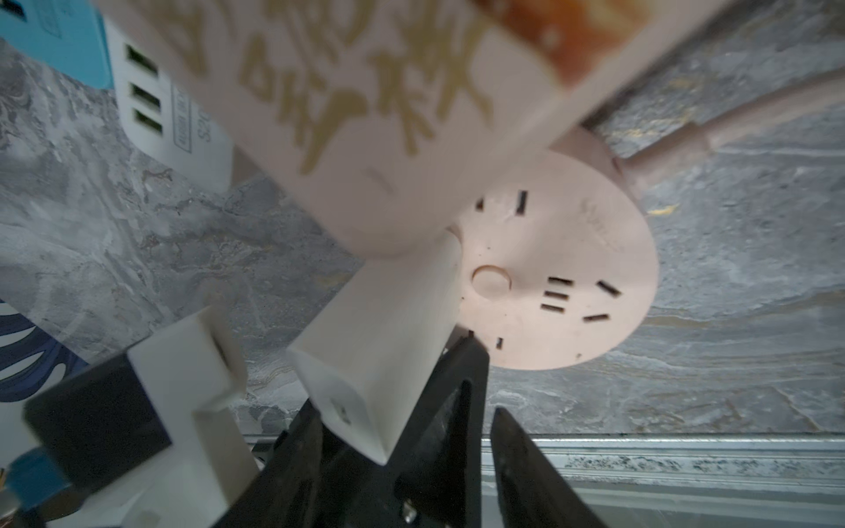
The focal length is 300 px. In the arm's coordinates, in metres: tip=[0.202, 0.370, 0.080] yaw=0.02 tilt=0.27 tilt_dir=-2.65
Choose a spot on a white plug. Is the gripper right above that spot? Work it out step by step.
White plug: at (165, 123)
Where the gripper would land: (447, 280)
Error right in the picture ≈ -0.108 m
Error up in the picture ≈ 0.072 m
Picture right, in the arm's axes = (cos(yaw), sin(yaw)) = (cos(0.02), sin(0.02)) = (1.000, 0.020)
Picture up, in the arm's axes = (-sin(yaw), cos(yaw)) = (-0.020, 1.000)
Move = error right * picture right + error up * picture up = -0.108 * (1.000, 0.020) + 0.072 * (-0.020, 1.000) = (-0.109, 0.070) m
Goal = tip + move = (0.202, 0.370) + (-0.109, 0.070) = (0.093, 0.440) m
Distance to move = sqrt((-0.109)^2 + 0.070^2) = 0.130 m
Lined up (within 0.02 m)? 0.130 >= 0.02, so no
